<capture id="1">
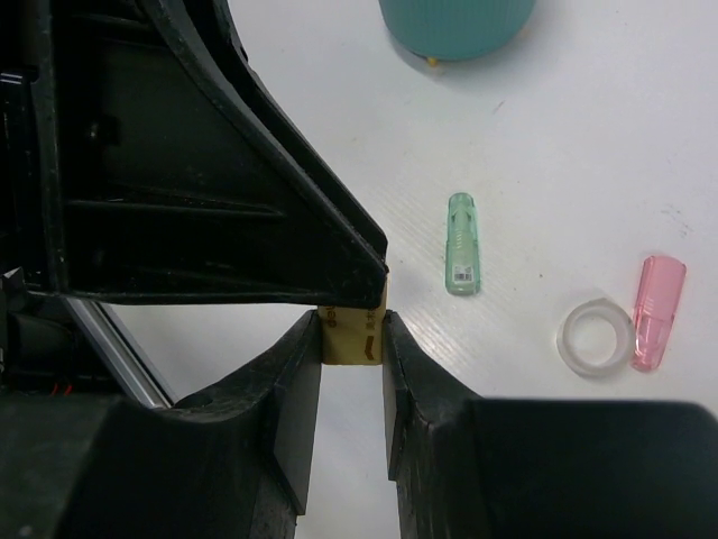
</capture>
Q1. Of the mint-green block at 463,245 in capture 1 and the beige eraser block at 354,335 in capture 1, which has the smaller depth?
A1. the beige eraser block

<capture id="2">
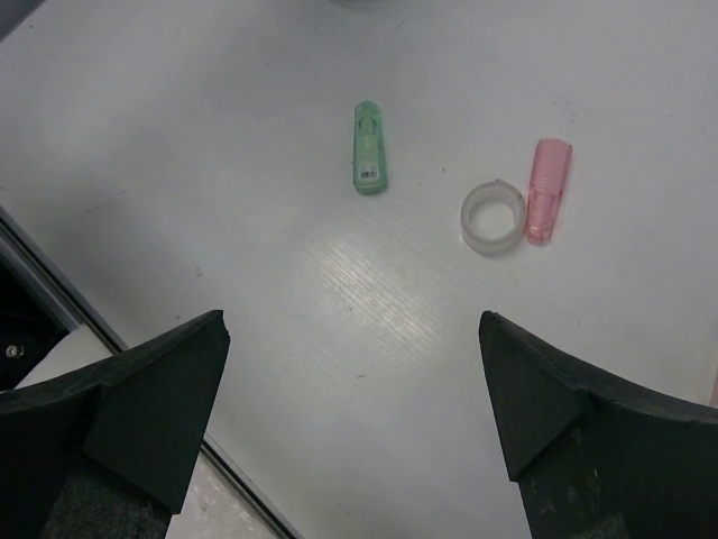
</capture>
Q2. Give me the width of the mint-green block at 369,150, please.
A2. 1.0 inches

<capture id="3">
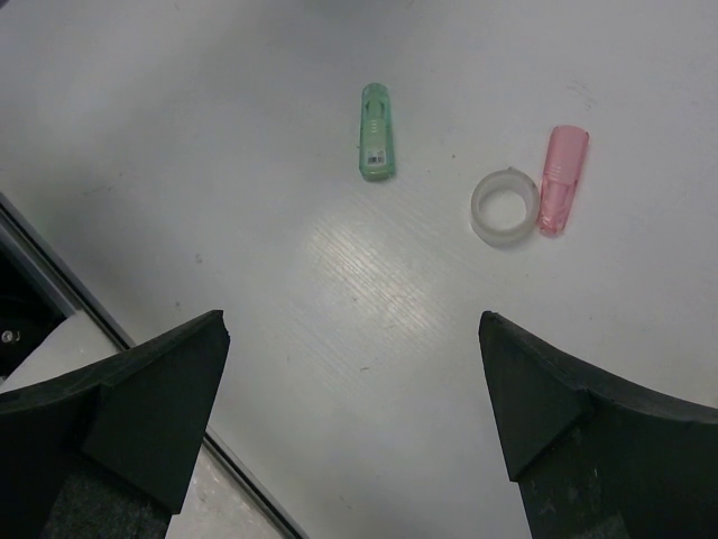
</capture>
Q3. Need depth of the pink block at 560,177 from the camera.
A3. 12.6 inches

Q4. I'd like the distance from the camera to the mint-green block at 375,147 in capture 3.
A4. 13.7 inches

